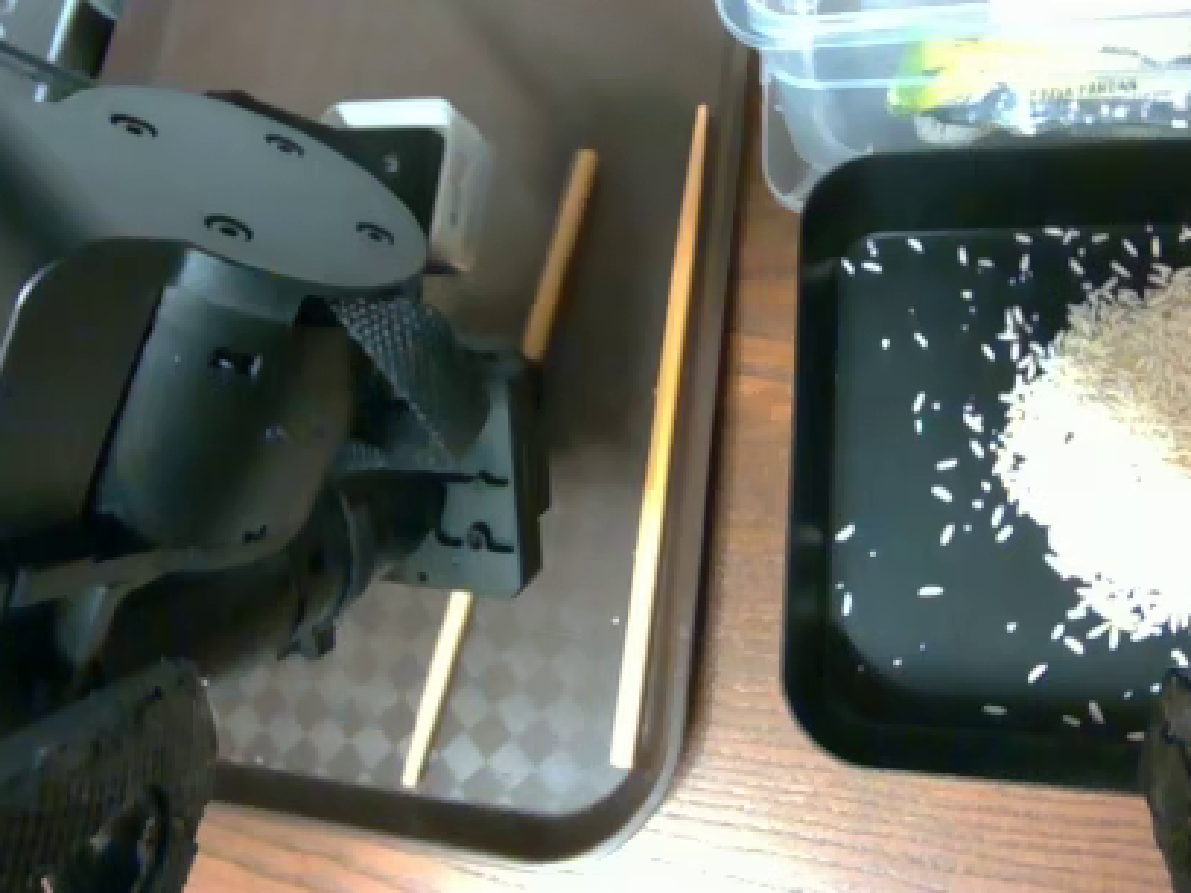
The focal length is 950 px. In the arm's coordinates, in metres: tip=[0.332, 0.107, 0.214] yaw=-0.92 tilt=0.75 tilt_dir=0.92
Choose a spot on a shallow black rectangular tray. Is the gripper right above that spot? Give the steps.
Shallow black rectangular tray: pixel (897, 666)
Spot straight below the gripper: (839, 710)
Gap right in the picture ≈ 0.019 m
Gap up in the picture ≈ 0.013 m
Picture right, in the arm's axes = (cos(yaw), sin(yaw)) = (cos(-0.92), sin(-0.92)) = (0.606, -0.796)
Picture up, in the arm's axes = (-sin(yaw), cos(yaw)) = (0.796, 0.606)
Move = gap right × picture right + gap up × picture up = 0.019 × (0.606, -0.796) + 0.013 × (0.796, 0.606) = (0.022, -0.007) m
New position = tip + move = (0.332, 0.107) + (0.022, -0.007) = (0.354, 0.100) m
Length of the move = √(0.022² + (-0.007)²) = 0.023 m
Lined up (within 0.02 m)? 0.023 ≥ 0.02, so no
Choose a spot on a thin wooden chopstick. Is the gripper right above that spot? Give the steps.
Thin wooden chopstick: pixel (637, 631)
Spot straight below the gripper: (839, 710)
Gap right in the picture ≈ -0.065 m
Gap up in the picture ≈ 0.025 m
Picture right, in the arm's axes = (cos(yaw), sin(yaw)) = (cos(-0.92), sin(-0.92)) = (0.606, -0.796)
Picture up, in the arm's axes = (-sin(yaw), cos(yaw)) = (0.796, 0.606)
Move = gap right × picture right + gap up × picture up = -0.065 × (0.606, -0.796) + 0.025 × (0.796, 0.606) = (-0.019, 0.067) m
New position = tip + move = (0.332, 0.107) + (-0.019, 0.067) = (0.313, 0.174) m
Length of the move = √((-0.019)² + 0.067²) = 0.070 m
Lined up (within 0.02 m)? 0.070 ≥ 0.02, so no
